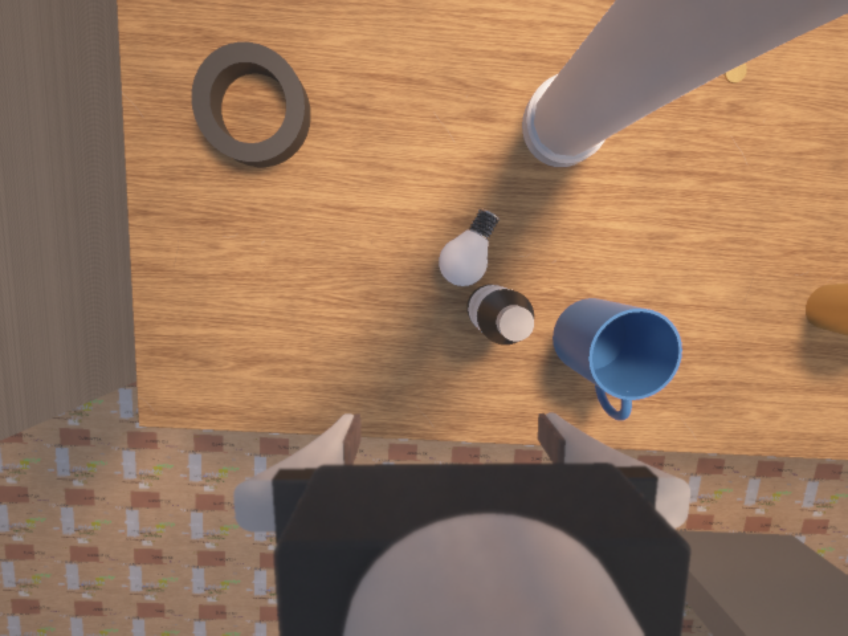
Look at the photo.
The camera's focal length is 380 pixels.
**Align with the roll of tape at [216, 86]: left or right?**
Left

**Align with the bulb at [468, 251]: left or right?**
Right

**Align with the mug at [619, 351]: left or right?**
Right

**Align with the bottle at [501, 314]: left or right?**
Right

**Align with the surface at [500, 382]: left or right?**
Right

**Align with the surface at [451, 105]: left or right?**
Right

